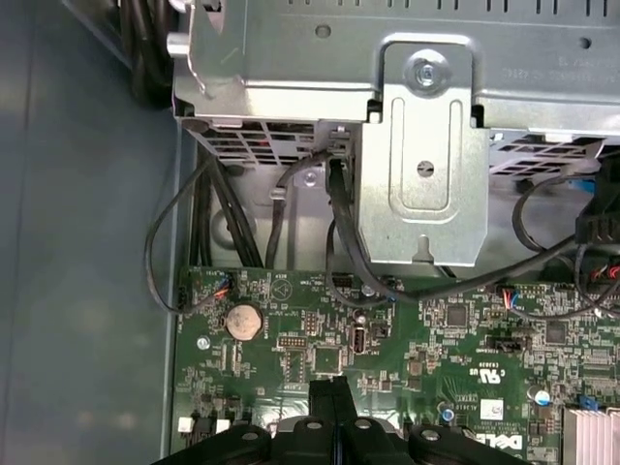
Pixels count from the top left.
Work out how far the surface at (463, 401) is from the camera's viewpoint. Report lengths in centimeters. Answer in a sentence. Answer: The depth of the surface at (463, 401) is 22.0 centimetres.
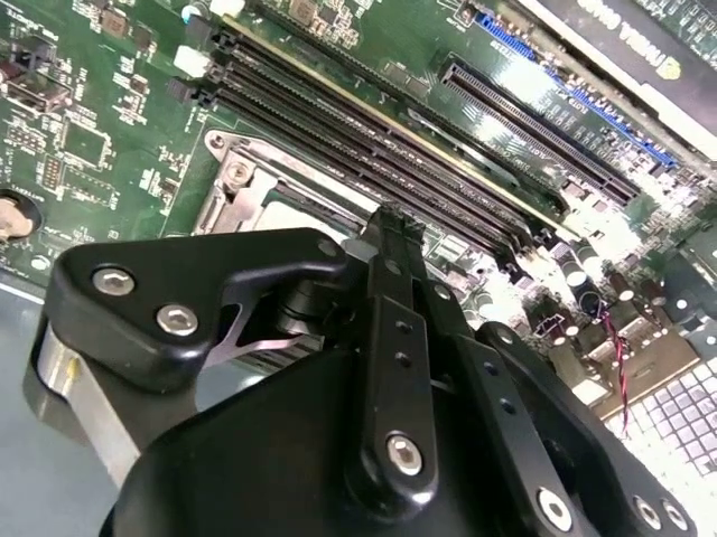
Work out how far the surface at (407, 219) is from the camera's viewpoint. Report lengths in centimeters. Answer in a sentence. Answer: The depth of the surface at (407, 219) is 15.6 centimetres.
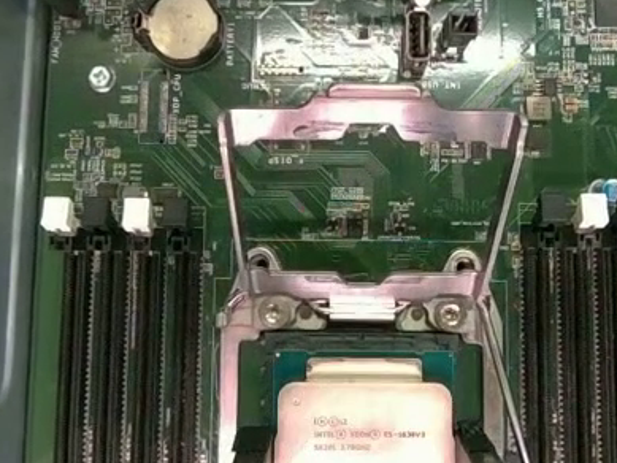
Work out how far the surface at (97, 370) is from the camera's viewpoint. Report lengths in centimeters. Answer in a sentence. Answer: The depth of the surface at (97, 370) is 17.2 centimetres.
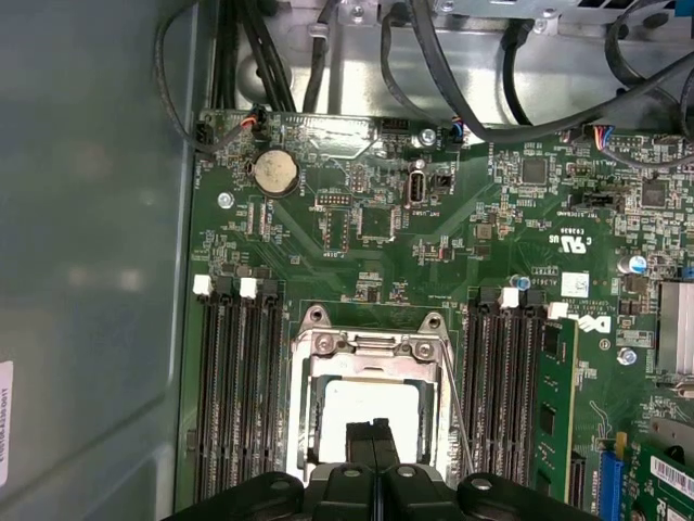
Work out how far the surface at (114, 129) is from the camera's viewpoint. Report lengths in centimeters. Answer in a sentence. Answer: The depth of the surface at (114, 129) is 14.1 centimetres.
